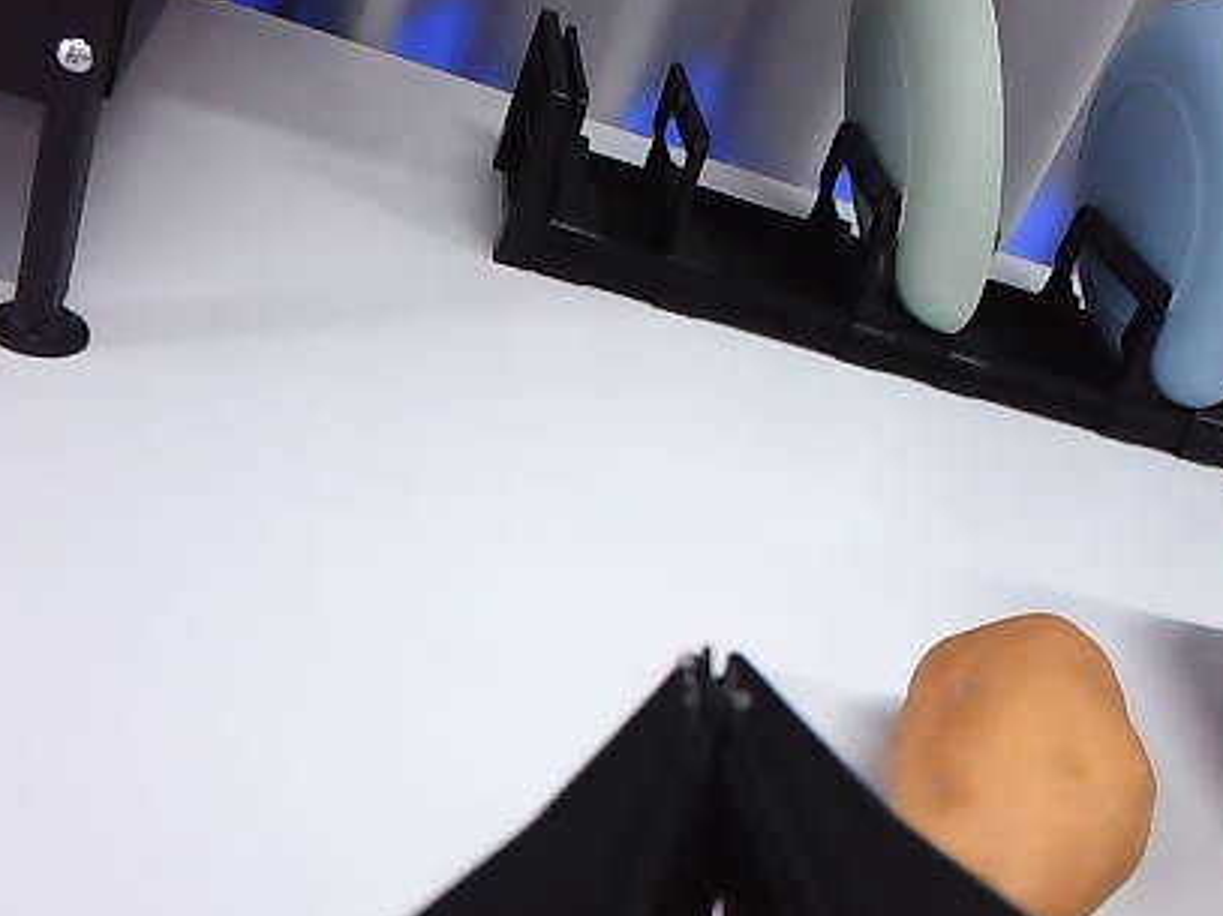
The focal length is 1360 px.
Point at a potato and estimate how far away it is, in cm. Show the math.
Pixel: (1023, 761)
Opposite edges: (917, 668), (1145, 840)
Size in the image = √((1145 − 917)² + (840 − 668)²) = 286 px
Real size ≈ 6.8 cm
Distance from the camera = focal length × real size / size in the image = 1360 × 6.8 / 286 = 32.3 cm
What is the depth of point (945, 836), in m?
0.311
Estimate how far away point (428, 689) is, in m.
0.353
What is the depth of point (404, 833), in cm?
31.3
